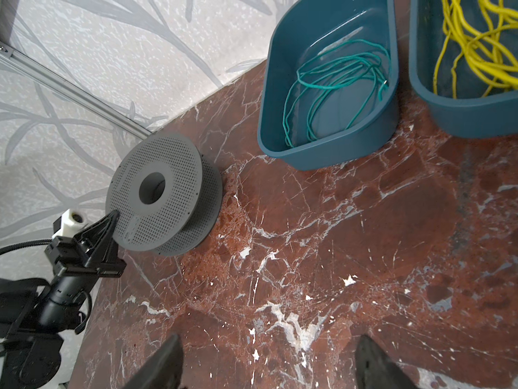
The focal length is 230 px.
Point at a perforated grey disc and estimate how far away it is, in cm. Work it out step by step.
Pixel: (190, 237)
Edge pixels: (175, 255), (218, 170)
Size in the image = sqrt((218 - 175)^2 + (255 - 170)^2) = 95 px
Actual size: about 16.9 cm
Depth = focal length * actual size / size in the image = 230 * 16.9 / 95 = 40.9 cm
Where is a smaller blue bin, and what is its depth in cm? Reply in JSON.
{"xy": [317, 23], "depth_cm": 35.8}
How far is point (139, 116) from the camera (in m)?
0.77
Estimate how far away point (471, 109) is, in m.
0.17
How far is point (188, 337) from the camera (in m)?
0.37
